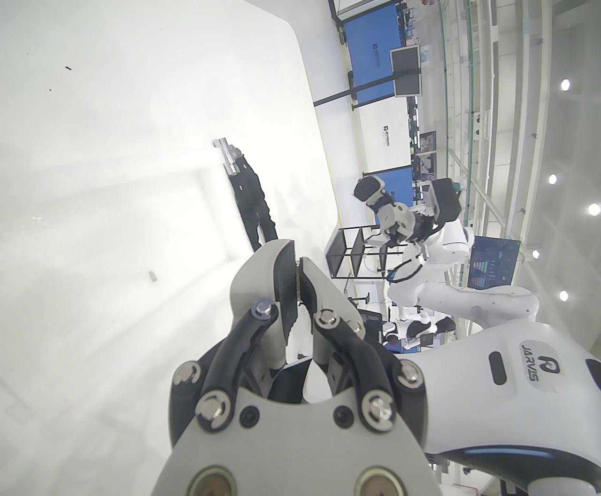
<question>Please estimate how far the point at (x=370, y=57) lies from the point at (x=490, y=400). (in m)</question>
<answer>4.66 m</answer>
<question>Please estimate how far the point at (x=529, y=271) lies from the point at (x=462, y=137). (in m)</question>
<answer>2.89 m</answer>
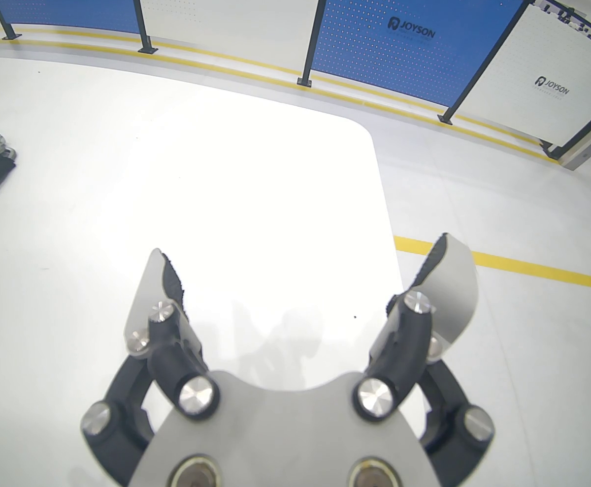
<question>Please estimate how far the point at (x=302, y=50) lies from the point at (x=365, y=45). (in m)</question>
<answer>0.54 m</answer>
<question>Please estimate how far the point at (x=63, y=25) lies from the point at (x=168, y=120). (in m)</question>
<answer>3.33 m</answer>
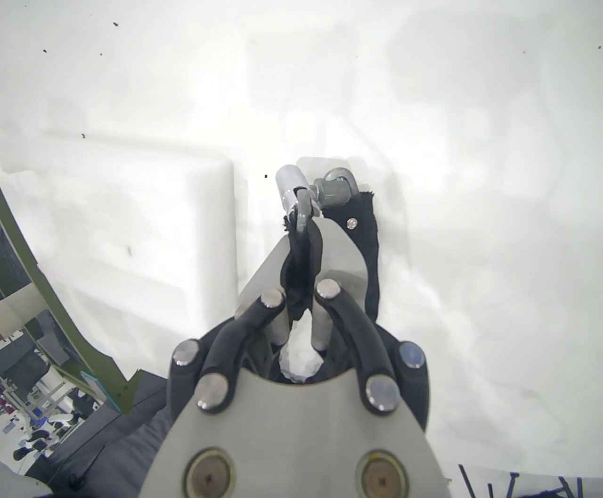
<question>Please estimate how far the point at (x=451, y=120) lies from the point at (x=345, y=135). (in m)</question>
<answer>0.06 m</answer>
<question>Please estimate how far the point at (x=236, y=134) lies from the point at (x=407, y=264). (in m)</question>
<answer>0.16 m</answer>
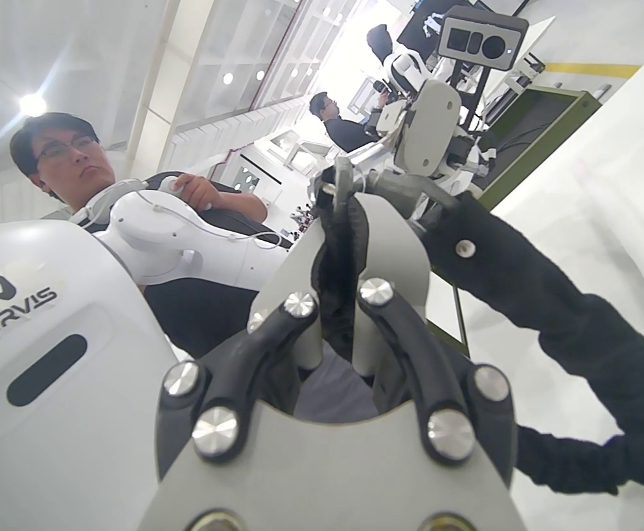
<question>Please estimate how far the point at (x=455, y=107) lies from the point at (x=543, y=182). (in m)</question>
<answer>0.41 m</answer>
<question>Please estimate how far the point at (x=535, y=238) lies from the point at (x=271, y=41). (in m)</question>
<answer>6.51 m</answer>
